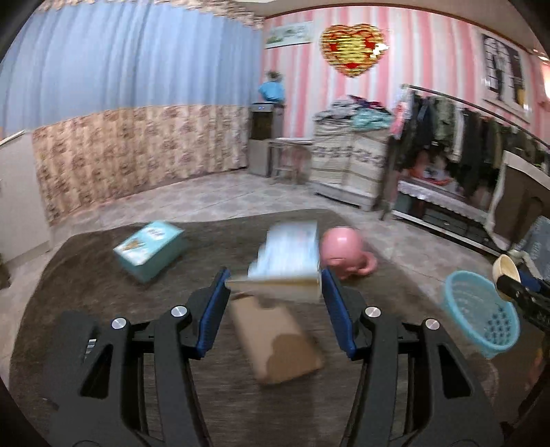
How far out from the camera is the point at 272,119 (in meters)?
2.584

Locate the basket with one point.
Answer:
[481, 316]

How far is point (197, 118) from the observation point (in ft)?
7.494

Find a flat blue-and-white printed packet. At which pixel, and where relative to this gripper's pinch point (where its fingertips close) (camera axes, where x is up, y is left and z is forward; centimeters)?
(287, 261), offset (1.1, -0.7, -1.2)

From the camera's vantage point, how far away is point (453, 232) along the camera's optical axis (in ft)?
5.019

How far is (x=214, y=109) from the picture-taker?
2.394 meters

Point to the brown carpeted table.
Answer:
[86, 282]

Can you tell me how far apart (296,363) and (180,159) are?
2.623 meters

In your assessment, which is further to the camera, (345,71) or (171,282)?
(345,71)

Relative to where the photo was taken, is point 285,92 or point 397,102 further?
point 285,92

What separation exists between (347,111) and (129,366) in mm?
2217

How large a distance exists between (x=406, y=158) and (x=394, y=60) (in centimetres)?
130.3

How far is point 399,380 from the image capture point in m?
0.168

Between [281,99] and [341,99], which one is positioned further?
[281,99]

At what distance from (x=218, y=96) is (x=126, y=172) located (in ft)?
4.850

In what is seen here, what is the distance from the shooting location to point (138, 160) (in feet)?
6.295

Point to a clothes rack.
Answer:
(457, 131)

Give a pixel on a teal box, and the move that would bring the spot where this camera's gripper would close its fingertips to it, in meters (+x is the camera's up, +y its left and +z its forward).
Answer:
(150, 249), offset (-0.014, 0.200, 0.166)

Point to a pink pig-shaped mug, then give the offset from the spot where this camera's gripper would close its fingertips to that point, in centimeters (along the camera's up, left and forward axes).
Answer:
(344,251), offset (-1.8, -11.2, 20.0)

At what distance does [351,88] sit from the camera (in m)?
2.080

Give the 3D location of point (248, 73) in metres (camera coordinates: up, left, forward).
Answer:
(2.096, 0.379, 2.518)

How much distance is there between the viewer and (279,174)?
2.854 metres

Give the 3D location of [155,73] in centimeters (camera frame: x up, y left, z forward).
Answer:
(157.0, 128.8, 162.3)
